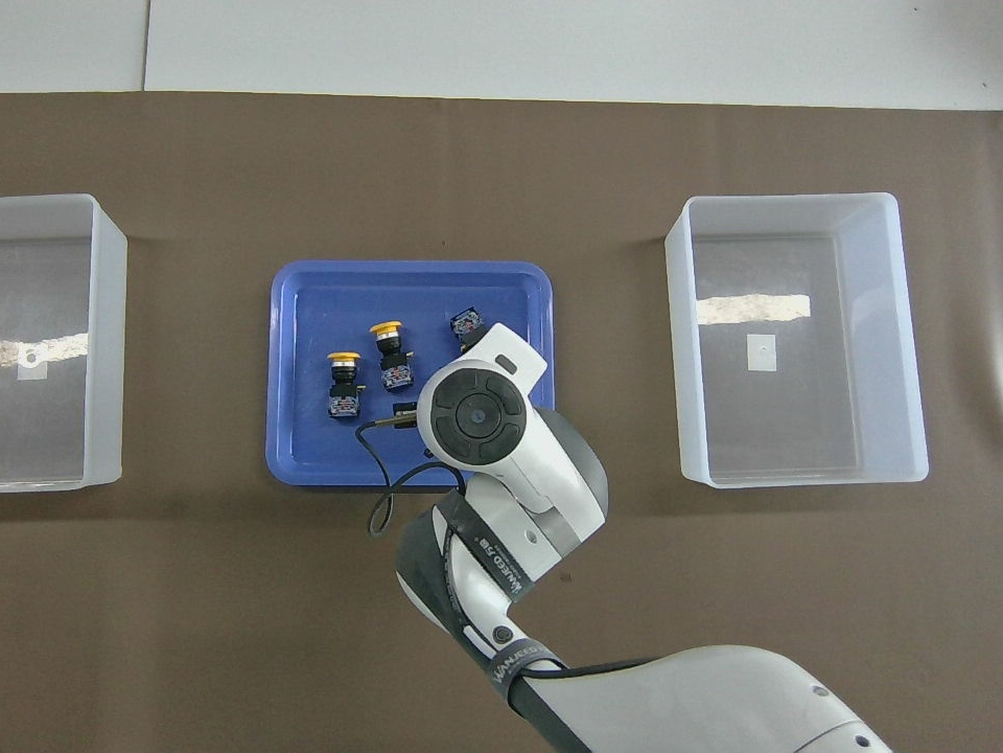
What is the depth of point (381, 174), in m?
0.92
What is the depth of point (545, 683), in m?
0.46
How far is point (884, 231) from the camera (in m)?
0.83
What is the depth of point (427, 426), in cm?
52.6
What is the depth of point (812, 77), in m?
0.94
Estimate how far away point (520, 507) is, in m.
0.55
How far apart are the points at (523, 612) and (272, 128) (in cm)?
68.3
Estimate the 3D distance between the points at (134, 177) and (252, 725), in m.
0.68
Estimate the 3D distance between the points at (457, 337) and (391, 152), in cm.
26.1
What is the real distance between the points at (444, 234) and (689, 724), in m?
0.64
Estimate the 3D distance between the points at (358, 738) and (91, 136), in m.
0.81
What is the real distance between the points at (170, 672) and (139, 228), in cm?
53.6
